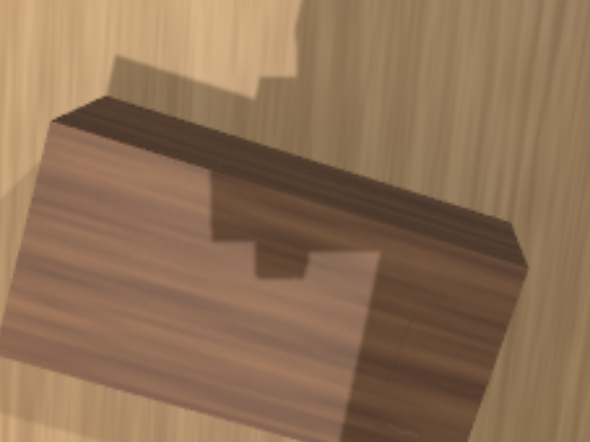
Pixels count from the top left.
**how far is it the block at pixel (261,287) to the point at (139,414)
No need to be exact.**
The distance is about 8 cm.

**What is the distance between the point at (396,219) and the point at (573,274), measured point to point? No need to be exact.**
I get 6 cm.

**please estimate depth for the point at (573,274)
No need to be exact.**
29 cm from the camera.

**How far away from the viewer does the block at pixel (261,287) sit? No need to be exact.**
The block at pixel (261,287) sits about 25 cm away.

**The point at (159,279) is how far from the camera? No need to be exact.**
Approximately 26 cm.

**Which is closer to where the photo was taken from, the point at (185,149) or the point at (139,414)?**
It's the point at (185,149).

